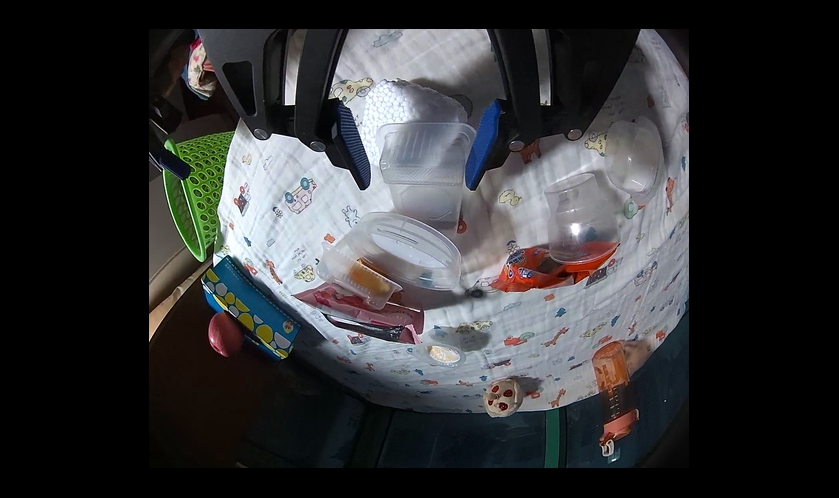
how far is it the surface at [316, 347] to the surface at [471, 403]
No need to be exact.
roughly 43 cm
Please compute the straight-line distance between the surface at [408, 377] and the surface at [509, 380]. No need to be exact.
roughly 22 cm
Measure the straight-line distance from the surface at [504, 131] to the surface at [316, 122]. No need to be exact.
roughly 7 cm
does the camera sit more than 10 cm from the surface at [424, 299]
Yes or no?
yes
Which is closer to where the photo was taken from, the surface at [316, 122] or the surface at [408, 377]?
the surface at [316, 122]
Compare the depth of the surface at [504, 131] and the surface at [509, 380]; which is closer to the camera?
the surface at [504, 131]
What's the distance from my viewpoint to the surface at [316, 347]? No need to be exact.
roughly 40 cm
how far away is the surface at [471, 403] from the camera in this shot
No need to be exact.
roughly 42 cm
